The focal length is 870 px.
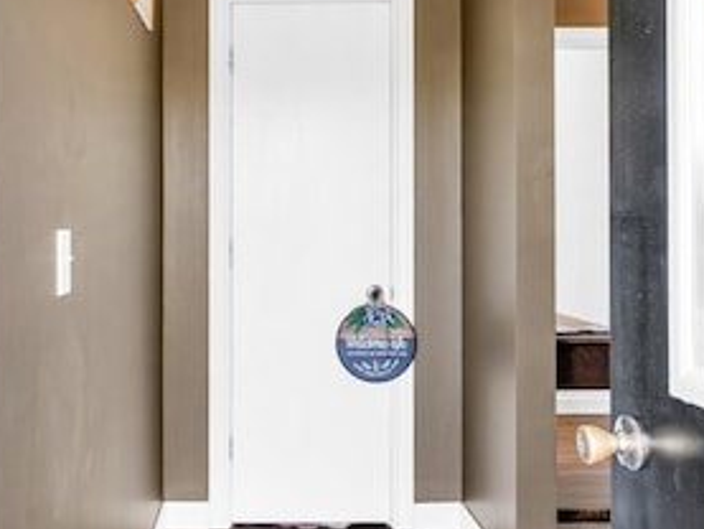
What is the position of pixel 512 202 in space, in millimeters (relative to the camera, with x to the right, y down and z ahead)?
(501, -201, 2780)

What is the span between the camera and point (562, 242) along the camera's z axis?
6.34 meters

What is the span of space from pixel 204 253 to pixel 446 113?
1.11 metres

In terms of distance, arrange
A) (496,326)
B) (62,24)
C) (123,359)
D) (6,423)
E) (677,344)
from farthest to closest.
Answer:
(496,326) > (123,359) > (62,24) > (6,423) > (677,344)

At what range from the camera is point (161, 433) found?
3.44m

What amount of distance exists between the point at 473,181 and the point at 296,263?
772 millimetres

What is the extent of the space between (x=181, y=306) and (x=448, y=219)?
112 centimetres

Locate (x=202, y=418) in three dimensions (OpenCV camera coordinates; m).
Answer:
(-0.61, 0.61, 3.47)

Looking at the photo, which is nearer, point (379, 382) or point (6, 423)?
point (6, 423)

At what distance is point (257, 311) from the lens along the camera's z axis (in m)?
3.48

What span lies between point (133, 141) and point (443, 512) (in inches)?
75.3

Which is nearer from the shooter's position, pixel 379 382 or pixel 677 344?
pixel 677 344

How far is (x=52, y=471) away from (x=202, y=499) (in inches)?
76.2

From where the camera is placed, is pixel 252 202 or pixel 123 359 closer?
pixel 123 359

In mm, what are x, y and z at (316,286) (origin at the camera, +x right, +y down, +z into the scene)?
(-149, 83, 3491)

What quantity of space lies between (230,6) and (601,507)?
2.55 m

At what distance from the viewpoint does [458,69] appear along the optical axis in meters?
3.47

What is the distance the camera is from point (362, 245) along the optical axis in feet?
11.5

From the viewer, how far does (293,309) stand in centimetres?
349

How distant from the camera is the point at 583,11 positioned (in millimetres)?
4656

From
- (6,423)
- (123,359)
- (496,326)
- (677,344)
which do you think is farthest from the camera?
(496,326)

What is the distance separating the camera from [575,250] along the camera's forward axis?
6.36m

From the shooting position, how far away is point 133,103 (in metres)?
2.69
